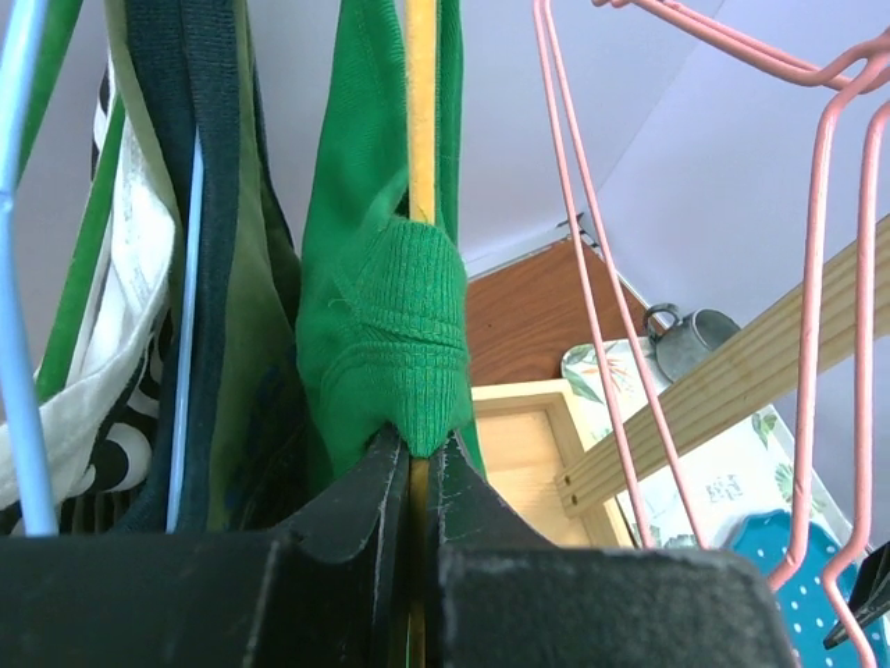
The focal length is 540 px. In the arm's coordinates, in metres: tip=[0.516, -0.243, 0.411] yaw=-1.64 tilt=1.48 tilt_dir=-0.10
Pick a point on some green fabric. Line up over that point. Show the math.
Green fabric: at (381, 327)
Spot straight below the gripper: (424, 428)
Gap right in the picture ≈ -0.018 m
Gap up in the picture ≈ 0.007 m
Picture right, in the arm's axes = (cos(yaw), sin(yaw)) = (cos(-1.64), sin(-1.64)) = (-0.069, -0.998)
Picture up, in the arm's axes = (-sin(yaw), cos(yaw)) = (0.998, -0.069)
Move = gap right × picture right + gap up × picture up = -0.018 × (-0.069, -0.998) + 0.007 × (0.998, -0.069) = (0.008, 0.017) m
Target = tip + move = (0.516, -0.243) + (0.008, 0.017) = (0.524, -0.226) m
Distance to move = √(0.008² + 0.017²) = 0.019 m
Lined up before moving (within 0.02 m)? 0.019 < 0.02, so yes
